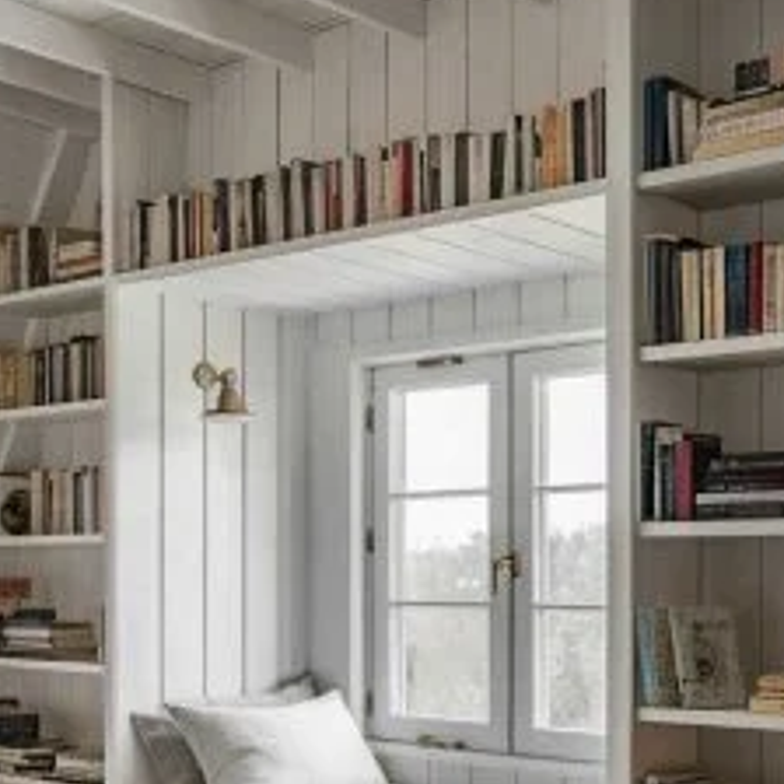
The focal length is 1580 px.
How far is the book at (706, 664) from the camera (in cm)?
343.2
